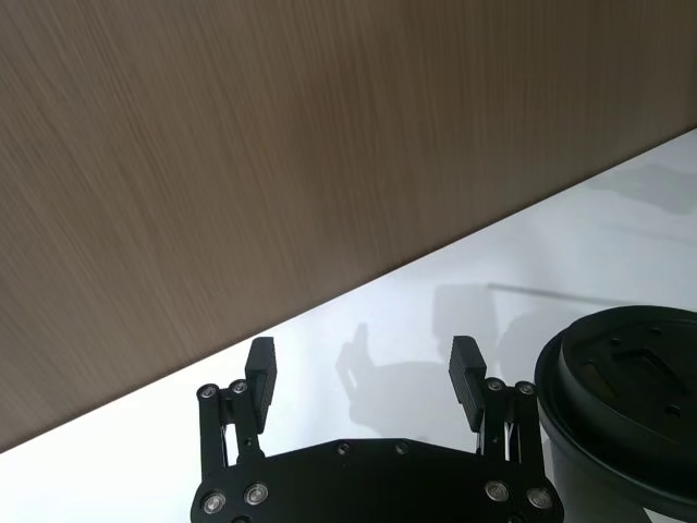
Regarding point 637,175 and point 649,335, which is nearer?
point 649,335

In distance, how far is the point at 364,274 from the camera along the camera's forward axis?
43.4 centimetres

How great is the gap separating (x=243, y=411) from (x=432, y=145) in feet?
1.091

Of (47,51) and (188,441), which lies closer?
(47,51)

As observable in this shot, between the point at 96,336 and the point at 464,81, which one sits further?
the point at 464,81

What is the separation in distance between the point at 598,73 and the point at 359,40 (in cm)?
30.4

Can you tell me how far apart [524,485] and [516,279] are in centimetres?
29.8

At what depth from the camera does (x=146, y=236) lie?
1.064ft

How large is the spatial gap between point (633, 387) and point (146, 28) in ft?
1.076

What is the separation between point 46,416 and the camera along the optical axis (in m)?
0.340

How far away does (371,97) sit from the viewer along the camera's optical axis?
36.5cm

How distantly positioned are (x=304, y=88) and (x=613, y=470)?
0.311m

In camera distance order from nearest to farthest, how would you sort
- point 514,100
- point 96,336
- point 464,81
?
1. point 96,336
2. point 464,81
3. point 514,100

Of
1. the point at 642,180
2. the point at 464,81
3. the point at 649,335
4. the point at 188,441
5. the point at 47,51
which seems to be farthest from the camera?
the point at 642,180

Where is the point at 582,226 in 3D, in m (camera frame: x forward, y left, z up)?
(0.442, -0.243, 0.039)

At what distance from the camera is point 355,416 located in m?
0.292

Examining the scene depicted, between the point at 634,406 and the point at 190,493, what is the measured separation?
25.3 centimetres

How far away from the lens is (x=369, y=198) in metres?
0.402

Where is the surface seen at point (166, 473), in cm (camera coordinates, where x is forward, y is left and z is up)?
(28.6, 12.2, -14.1)

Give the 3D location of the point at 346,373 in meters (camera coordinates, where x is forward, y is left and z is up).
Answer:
(0.330, 0.001, -0.084)

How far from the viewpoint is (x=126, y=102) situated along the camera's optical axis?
0.941 ft

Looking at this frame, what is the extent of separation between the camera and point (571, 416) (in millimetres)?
148

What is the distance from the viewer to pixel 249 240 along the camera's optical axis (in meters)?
0.364
